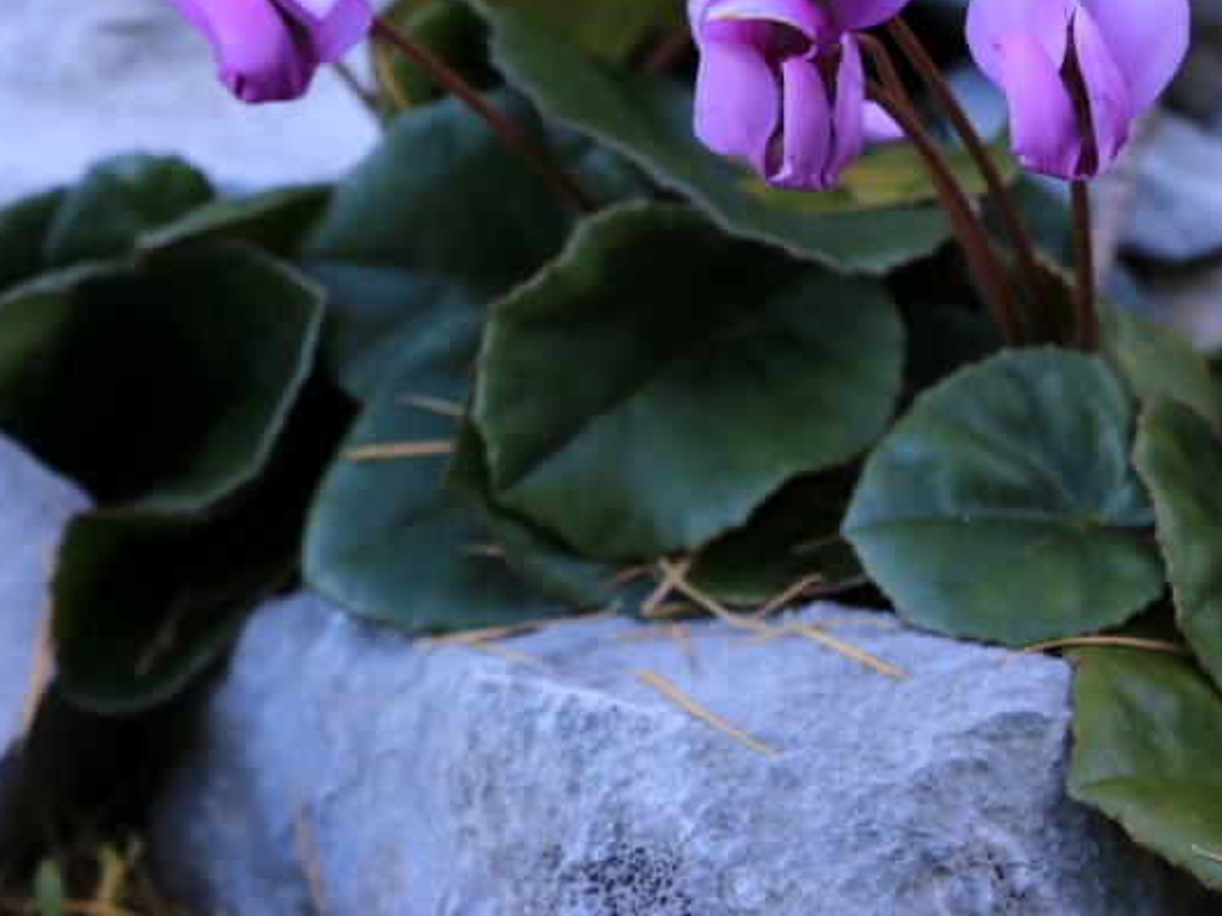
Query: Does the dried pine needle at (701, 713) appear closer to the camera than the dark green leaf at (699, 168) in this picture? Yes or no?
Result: yes
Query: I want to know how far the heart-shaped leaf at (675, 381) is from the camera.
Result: 0.316 meters
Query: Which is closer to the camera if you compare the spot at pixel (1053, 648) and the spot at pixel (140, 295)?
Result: the spot at pixel (1053, 648)
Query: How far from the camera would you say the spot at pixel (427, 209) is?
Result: 0.335 meters
